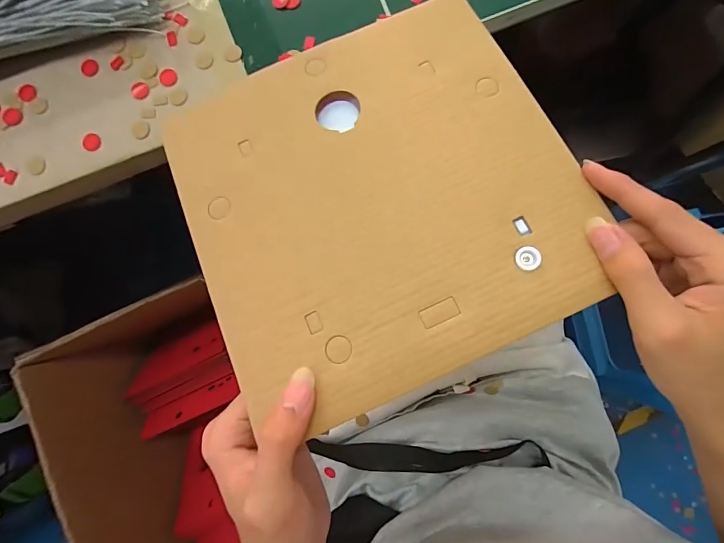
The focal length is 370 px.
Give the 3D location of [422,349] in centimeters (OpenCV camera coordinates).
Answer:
(3.1, 3.9, 18.9)

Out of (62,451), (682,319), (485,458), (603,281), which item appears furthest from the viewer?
(62,451)

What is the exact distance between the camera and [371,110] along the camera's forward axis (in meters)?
0.225

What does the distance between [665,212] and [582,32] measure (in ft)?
2.781

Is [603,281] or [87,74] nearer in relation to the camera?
[603,281]

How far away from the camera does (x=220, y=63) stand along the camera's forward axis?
0.945 ft

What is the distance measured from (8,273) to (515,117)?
1.176 metres

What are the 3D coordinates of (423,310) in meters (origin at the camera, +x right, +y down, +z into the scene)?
(0.033, 0.020, 0.193)

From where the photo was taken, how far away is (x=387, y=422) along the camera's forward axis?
1.332ft

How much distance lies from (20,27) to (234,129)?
181mm

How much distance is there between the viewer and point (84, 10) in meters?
0.269

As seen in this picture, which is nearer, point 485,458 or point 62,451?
point 485,458

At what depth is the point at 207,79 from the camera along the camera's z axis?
287 millimetres

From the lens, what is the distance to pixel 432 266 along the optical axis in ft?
0.641

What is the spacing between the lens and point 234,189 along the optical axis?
0.737 feet

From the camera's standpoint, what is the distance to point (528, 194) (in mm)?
200

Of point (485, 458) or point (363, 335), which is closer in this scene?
point (363, 335)

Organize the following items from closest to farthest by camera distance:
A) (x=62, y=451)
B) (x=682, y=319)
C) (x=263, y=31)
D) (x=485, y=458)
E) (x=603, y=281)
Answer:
(x=682, y=319) → (x=603, y=281) → (x=263, y=31) → (x=485, y=458) → (x=62, y=451)

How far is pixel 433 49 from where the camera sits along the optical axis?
22.9 centimetres

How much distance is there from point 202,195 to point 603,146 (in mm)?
896

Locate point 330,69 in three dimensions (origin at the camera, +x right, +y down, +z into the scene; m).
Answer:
(-0.019, -0.131, 0.236)

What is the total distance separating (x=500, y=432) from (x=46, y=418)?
0.668m

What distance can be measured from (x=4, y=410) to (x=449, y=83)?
891 mm
